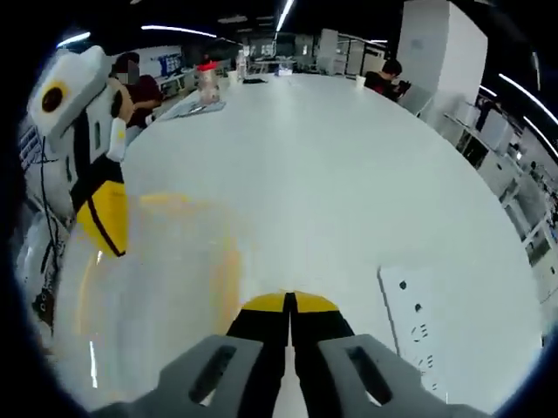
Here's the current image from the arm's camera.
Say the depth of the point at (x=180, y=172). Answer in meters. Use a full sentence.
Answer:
In this image, the depth of the point at (x=180, y=172) is roughly 0.290 meters.
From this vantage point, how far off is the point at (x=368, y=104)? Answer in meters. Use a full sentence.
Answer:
The distance between the lens and the point at (x=368, y=104) is 0.654 meters.
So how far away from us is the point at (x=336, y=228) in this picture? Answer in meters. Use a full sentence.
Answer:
Along the camera's viewing axis, the point at (x=336, y=228) is 0.223 meters out.
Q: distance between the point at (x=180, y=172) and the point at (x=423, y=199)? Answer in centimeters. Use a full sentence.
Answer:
The distance from the point at (x=180, y=172) to the point at (x=423, y=199) is 44.4 centimeters.
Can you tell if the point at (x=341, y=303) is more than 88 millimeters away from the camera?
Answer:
Yes
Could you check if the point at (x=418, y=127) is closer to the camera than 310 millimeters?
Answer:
No
